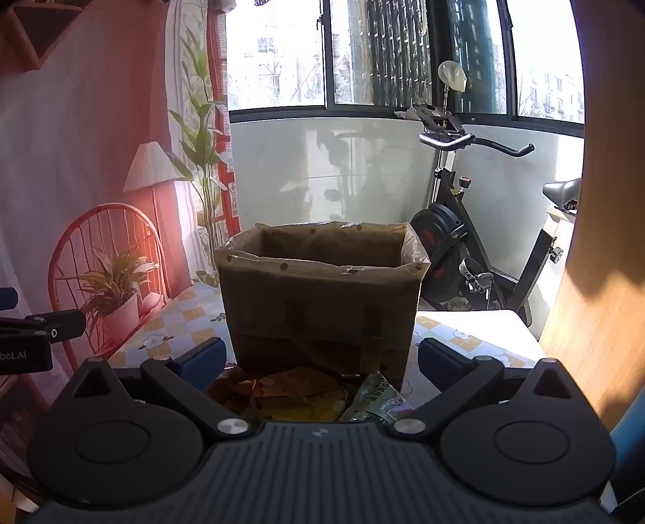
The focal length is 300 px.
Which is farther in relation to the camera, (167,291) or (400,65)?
(400,65)

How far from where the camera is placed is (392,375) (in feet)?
1.45

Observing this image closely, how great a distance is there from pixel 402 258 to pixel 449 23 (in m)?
1.91

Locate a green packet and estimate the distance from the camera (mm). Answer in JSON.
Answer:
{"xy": [377, 399], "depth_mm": 333}

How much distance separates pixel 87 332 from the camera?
50.7cm

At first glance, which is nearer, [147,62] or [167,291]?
[147,62]

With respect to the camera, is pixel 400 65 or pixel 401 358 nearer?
pixel 401 358

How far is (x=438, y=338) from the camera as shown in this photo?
1.917 feet

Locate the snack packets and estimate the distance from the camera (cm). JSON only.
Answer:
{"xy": [298, 393], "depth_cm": 36.1}

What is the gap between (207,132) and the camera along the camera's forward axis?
954mm

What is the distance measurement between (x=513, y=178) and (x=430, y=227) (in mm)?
489

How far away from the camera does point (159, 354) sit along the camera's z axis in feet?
1.80

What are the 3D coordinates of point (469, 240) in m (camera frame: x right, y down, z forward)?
(0.637, -0.107, 1.180)

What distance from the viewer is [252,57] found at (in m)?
1.25

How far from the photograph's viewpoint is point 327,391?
14.80 inches

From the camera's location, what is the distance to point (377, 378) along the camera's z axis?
1.257ft

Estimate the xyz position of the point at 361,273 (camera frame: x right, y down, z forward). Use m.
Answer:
(0.052, 0.010, 0.377)

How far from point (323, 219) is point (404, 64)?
114.6 cm

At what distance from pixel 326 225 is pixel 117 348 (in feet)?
1.95
